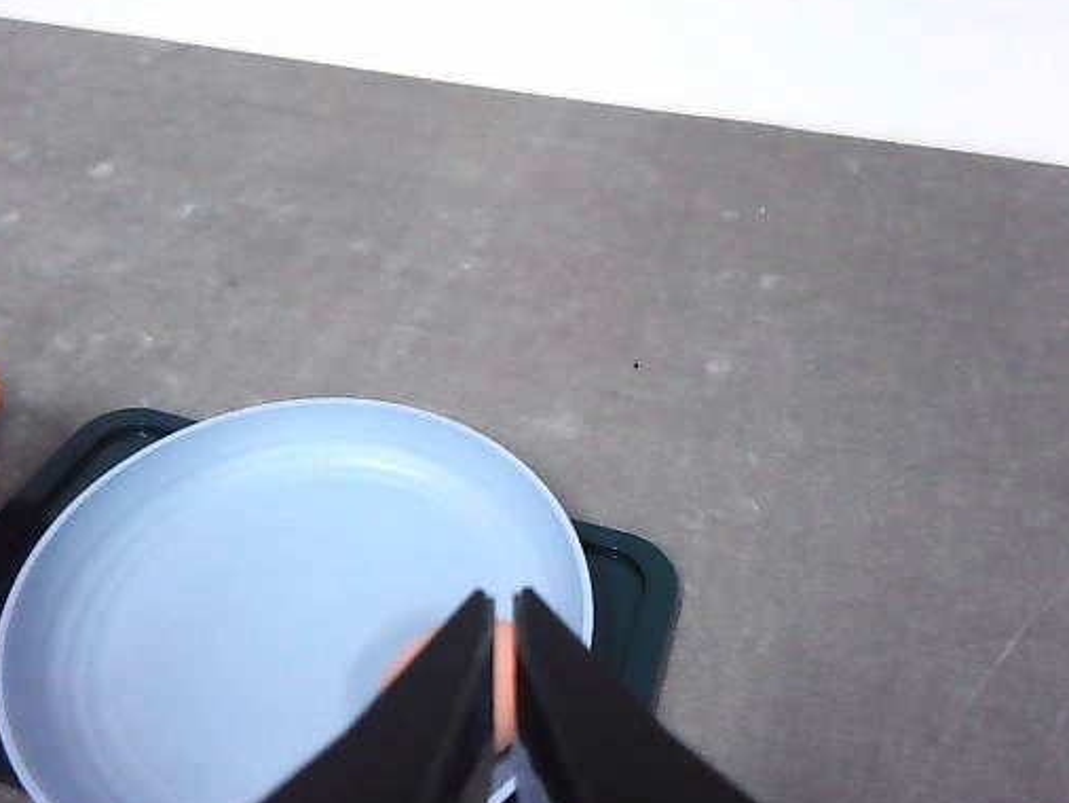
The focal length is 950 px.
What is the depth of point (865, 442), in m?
0.440
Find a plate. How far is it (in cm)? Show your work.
Position in the image: (208, 618)
Edge pixels: (6, 745), (519, 460)
Size in the image = sqrt((519 - 6)^2 + (745 - 460)^2) = 587 px
True size: about 19.8 cm
Distance = focal length * true size / size in the image = 950 * 19.8 / 587 = 32.0 cm
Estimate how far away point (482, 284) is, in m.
0.532
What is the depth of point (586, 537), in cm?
38.4
